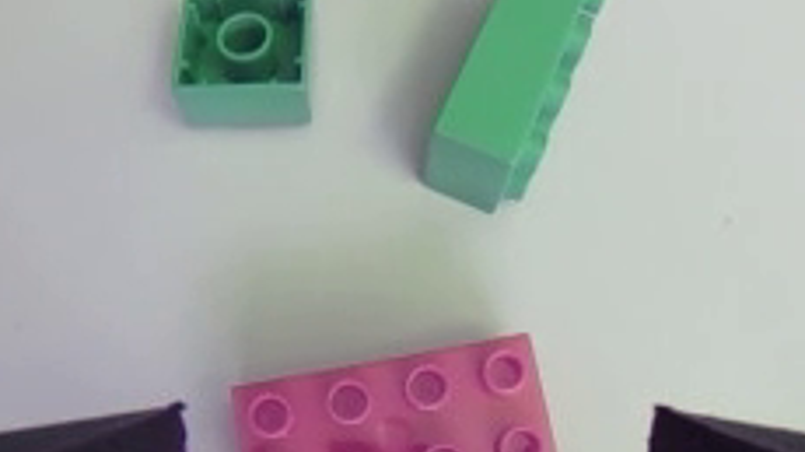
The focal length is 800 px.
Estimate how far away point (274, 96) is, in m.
0.179
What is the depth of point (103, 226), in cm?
18.5
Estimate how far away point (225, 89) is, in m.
0.174
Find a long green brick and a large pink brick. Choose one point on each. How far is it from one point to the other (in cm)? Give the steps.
Long green brick: pixel (519, 64), depth: about 17.1 cm
Large pink brick: pixel (397, 429), depth: about 15.6 cm
Difference across the image: about 8.0 cm
Depth difference = 17.1 - 15.6 = 1.5 cm
Straight-line distance = sqrt(difference across the image^2 + depth difference^2) = sqrt(8.0^2 + 1.5^2) = 8.1 cm
